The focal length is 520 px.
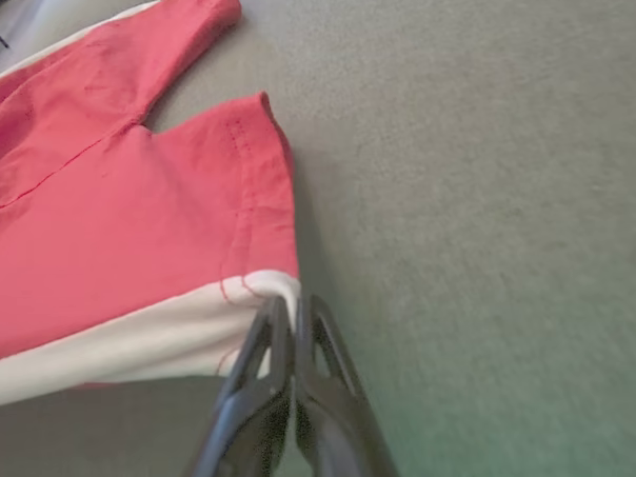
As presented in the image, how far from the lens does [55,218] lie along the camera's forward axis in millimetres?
241

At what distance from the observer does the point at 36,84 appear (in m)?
0.34

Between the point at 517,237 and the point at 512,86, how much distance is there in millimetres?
68

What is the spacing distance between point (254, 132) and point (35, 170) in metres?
0.16

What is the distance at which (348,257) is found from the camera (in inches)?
7.31

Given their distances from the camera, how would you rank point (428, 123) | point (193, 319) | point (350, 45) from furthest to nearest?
point (350, 45) > point (428, 123) > point (193, 319)

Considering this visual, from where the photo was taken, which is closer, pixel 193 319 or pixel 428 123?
pixel 193 319

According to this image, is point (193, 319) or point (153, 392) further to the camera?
point (153, 392)

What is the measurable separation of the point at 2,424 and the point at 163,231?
0.371 feet

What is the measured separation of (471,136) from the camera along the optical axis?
0.20 m

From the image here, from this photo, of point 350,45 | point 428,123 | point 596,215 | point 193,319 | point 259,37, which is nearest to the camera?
point 193,319

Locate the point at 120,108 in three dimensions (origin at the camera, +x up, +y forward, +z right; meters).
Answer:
(0.073, 0.290, -0.111)

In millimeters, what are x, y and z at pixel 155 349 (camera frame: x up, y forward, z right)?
(-31, 141, -45)

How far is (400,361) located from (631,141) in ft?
0.33

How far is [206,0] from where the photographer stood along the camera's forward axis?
12.55 inches

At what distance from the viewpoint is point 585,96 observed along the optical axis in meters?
0.19

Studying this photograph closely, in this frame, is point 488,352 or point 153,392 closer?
point 488,352

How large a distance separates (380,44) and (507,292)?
0.14 meters

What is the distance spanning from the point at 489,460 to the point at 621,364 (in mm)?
42

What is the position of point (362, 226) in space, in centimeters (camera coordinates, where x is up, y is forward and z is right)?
(0.4, 19.1, 1.6)

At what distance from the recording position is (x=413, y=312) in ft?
0.54

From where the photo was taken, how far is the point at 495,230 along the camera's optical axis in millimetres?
170

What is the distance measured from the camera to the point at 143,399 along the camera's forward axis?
187mm
